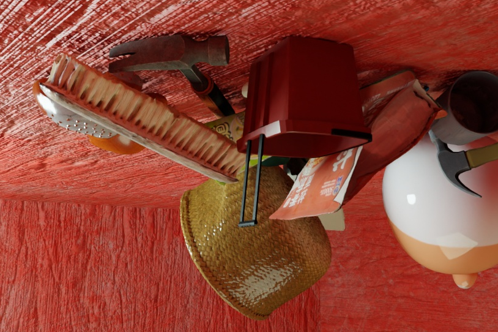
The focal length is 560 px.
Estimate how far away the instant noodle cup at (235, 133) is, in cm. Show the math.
Edge pixels: (205, 123), (270, 158)
Actual span parallel to the image plane ≈ 10.8 cm
Apparent span = √((270 - 205)² + (158 - 123)²) = 74 px
Depth = focal length × actual span / apparent span = 560 × 10.8 / 74 = 81.7 cm
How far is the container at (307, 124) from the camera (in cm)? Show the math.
Edge pixels: (256, 59), (255, 224)
Actual span parallel to the image plane ≈ 18.8 cm
Apparent span = √((256 - 255)² + (224 - 59)²) = 165 px
Depth = focal length × actual span / apparent span = 560 × 18.8 / 165 = 63.8 cm
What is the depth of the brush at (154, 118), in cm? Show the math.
Edge pixels: (49, 75), (242, 166)
Actual span parallel to the image plane ≈ 25.5 cm
Apparent span = √((242 - 49)² + (166 - 75)²) = 213 px
Depth = focal length × actual span / apparent span = 560 × 25.5 / 213 = 67.0 cm
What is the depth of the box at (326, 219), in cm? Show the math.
Edge pixels: (286, 165), (330, 230)
Actual span parallel to the image plane ≈ 17.9 cm
Apparent span = √((330 - 286)² + (230 - 165)²) = 78 px
Depth = focal length × actual span / apparent span = 560 × 17.9 / 78 = 128.5 cm
